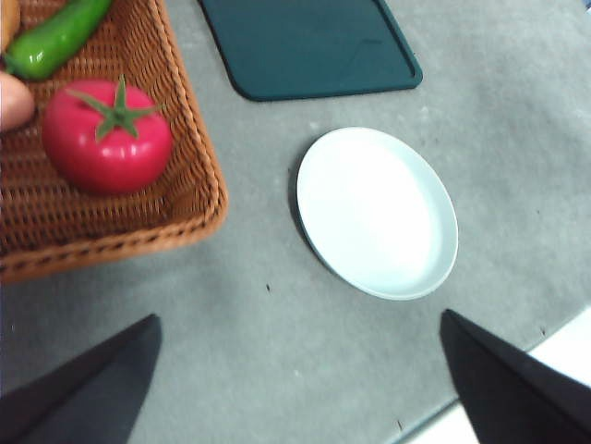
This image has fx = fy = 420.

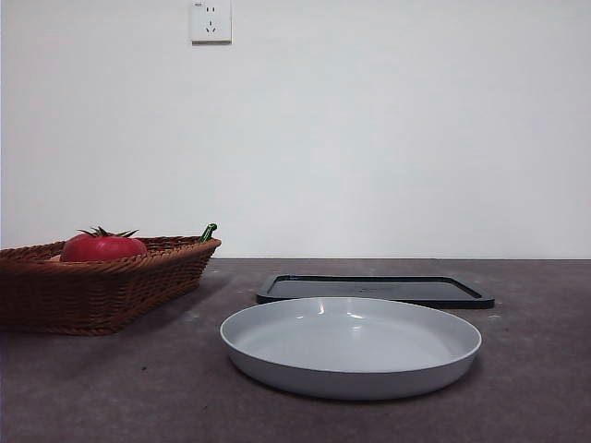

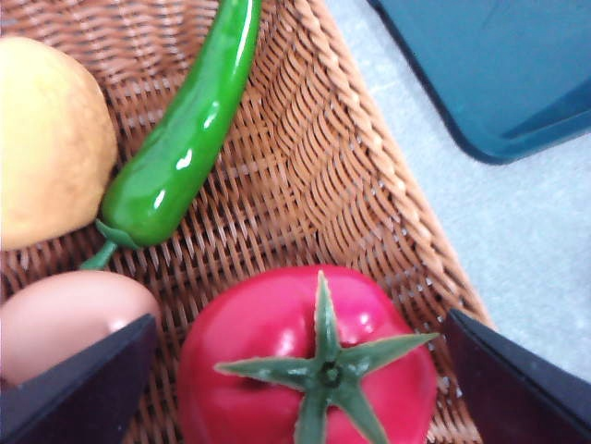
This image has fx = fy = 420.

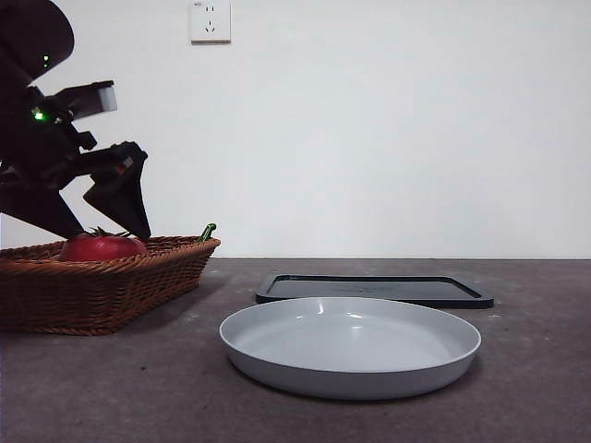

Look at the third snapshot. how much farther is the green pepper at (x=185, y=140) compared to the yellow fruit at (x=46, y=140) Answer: approx. 2.9 cm
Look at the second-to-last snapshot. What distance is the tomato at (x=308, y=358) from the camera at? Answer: approx. 12.0 cm
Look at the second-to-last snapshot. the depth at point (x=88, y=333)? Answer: approx. 14.9 cm
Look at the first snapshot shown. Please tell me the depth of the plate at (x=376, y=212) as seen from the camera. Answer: approx. 43.6 cm
